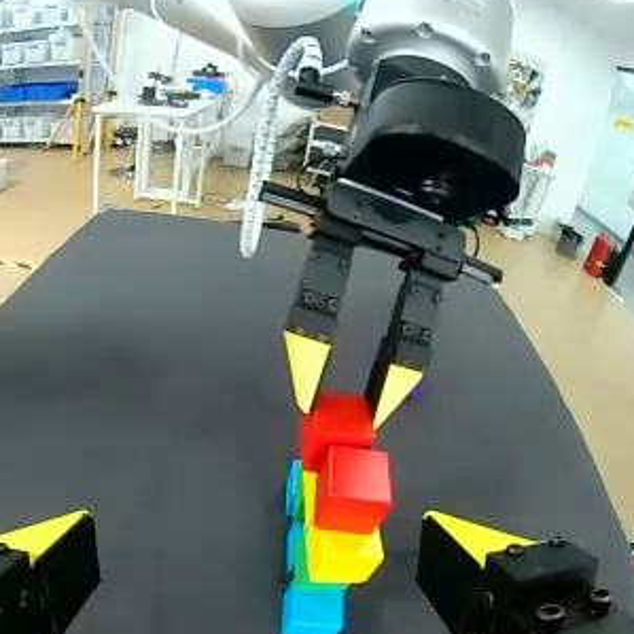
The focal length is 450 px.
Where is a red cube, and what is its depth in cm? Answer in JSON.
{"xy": [353, 482], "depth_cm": 19.2}
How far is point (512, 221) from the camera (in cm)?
368.1
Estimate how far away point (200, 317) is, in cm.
47.6
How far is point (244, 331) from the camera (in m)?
0.468
